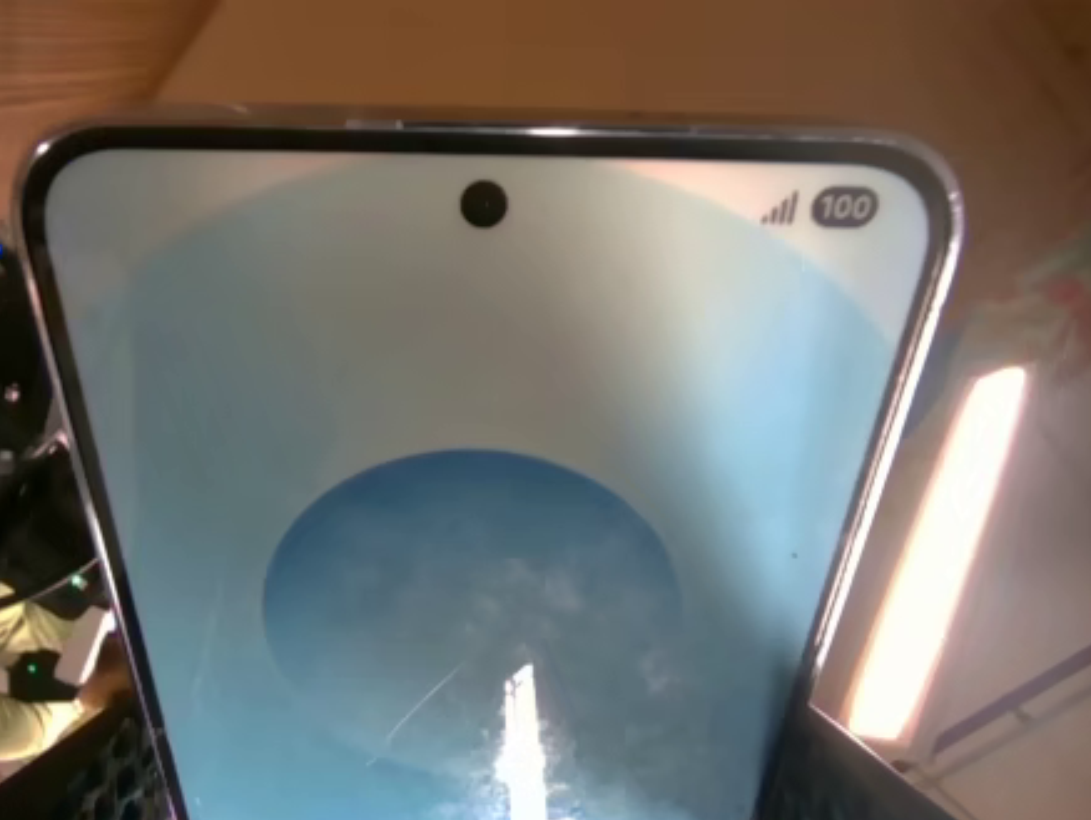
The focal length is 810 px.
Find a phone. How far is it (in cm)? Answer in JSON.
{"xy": [484, 370], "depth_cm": 6.7}
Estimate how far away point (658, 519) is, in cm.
7.3
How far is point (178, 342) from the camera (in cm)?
6.7
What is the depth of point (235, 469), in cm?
7.1
